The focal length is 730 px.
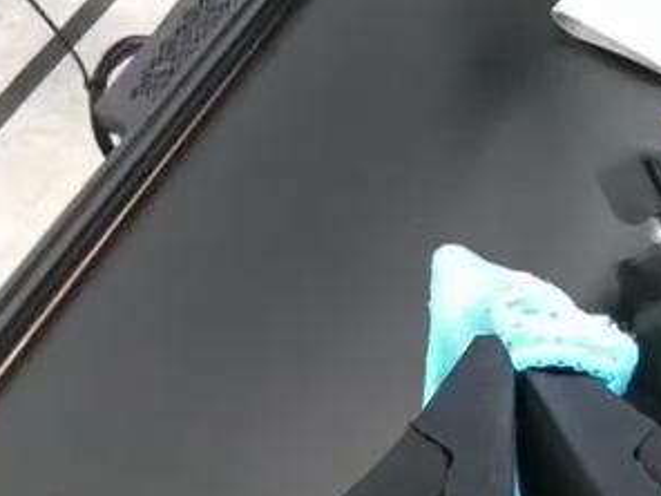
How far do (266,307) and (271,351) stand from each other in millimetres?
28

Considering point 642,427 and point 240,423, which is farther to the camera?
point 240,423

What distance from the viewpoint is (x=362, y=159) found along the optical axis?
454 mm

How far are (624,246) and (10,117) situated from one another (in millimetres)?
1645

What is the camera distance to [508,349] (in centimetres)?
9.6

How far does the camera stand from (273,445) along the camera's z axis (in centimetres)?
38.9

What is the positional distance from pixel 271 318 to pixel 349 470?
0.099m

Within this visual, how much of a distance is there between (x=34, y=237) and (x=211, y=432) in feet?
4.242

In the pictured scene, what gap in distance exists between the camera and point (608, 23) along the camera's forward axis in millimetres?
426

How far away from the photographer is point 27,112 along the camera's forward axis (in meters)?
1.740

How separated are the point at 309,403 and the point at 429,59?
236 millimetres

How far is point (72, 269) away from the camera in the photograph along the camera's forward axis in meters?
0.471

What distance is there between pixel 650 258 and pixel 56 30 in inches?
64.56

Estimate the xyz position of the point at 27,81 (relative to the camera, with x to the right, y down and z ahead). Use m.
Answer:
(-0.683, -0.383, 1.784)

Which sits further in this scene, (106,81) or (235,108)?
(106,81)

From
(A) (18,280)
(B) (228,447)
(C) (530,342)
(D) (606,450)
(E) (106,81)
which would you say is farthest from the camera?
(E) (106,81)

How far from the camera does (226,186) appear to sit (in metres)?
0.473

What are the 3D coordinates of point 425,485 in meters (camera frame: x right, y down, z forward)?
(0.008, 0.021, 0.062)

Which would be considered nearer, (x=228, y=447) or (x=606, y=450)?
(x=606, y=450)

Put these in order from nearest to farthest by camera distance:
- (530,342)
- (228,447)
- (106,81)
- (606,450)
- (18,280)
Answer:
1. (606,450)
2. (530,342)
3. (228,447)
4. (18,280)
5. (106,81)

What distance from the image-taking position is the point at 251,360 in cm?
41.5

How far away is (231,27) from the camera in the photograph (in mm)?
511

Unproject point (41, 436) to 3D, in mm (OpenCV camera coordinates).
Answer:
(-158, 105, 430)
